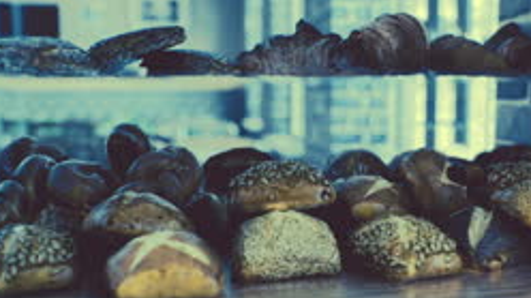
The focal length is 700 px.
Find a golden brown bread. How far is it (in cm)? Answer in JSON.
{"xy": [403, 249], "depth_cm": 52.9}
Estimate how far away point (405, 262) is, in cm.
52.6
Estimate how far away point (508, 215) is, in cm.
57.0
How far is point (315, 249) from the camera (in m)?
0.53
